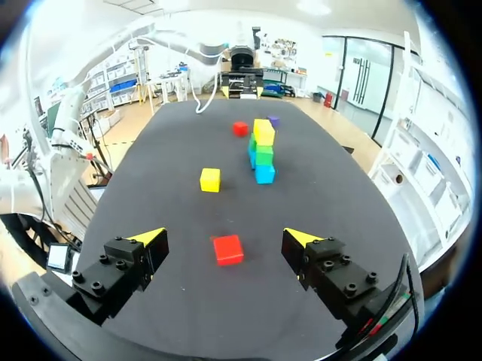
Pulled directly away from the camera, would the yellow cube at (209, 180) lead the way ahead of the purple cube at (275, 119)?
no
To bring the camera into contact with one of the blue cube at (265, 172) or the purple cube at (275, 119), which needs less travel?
the blue cube
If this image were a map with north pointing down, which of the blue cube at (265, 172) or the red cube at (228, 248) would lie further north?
the red cube
